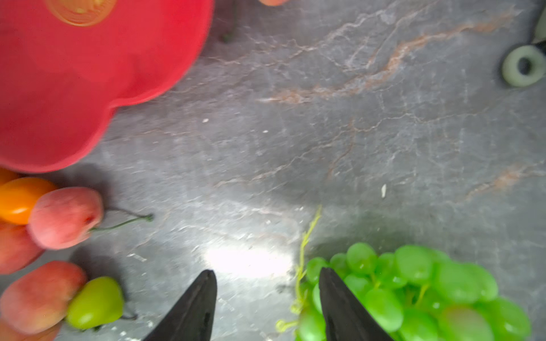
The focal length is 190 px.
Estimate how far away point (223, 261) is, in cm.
15.8
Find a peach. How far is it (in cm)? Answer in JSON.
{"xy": [67, 212], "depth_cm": 12.9}
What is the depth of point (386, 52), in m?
0.14
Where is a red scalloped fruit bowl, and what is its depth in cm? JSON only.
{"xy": [91, 56], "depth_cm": 14.6}
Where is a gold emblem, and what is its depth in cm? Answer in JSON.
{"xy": [74, 12], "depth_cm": 14.4}
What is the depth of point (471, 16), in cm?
12.9
